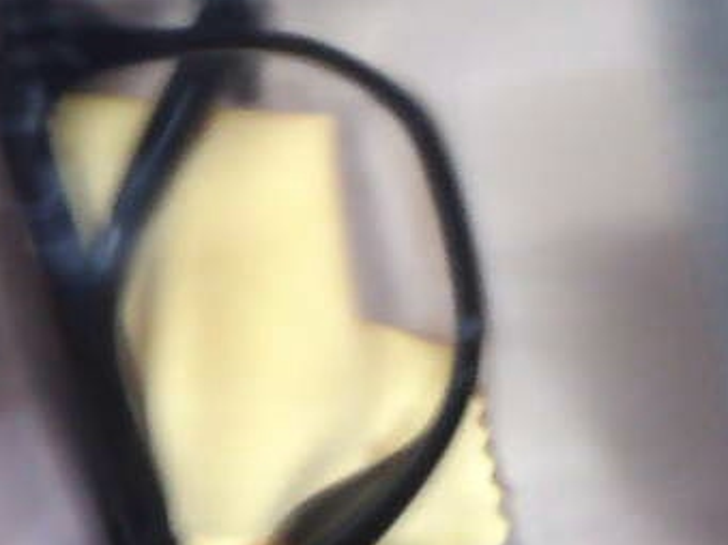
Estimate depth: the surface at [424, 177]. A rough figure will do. Depth: 13 centimeters.
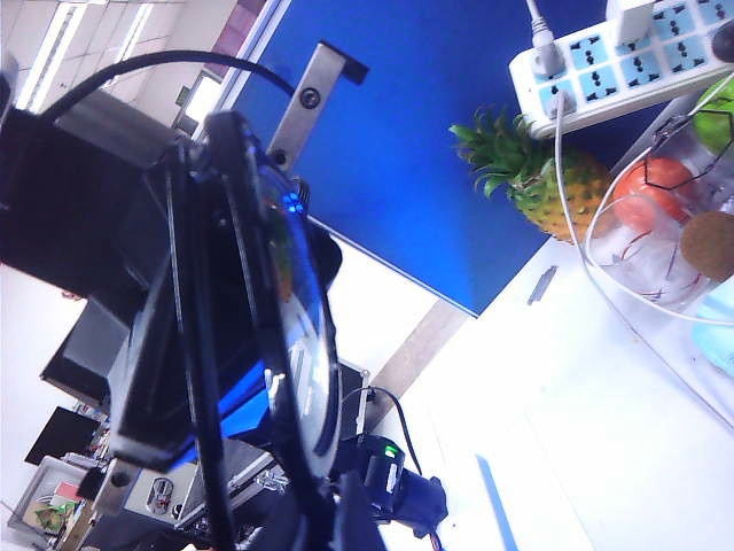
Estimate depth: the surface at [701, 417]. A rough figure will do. Depth: 43 centimeters.
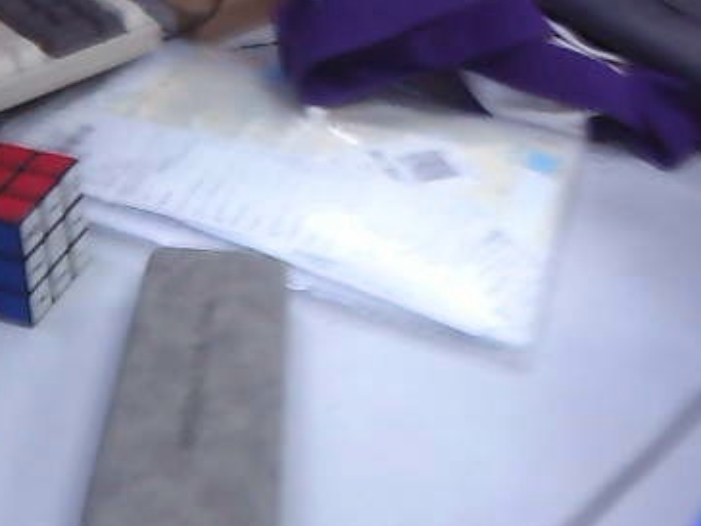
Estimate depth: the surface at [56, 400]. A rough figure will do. Depth: 34 centimeters.
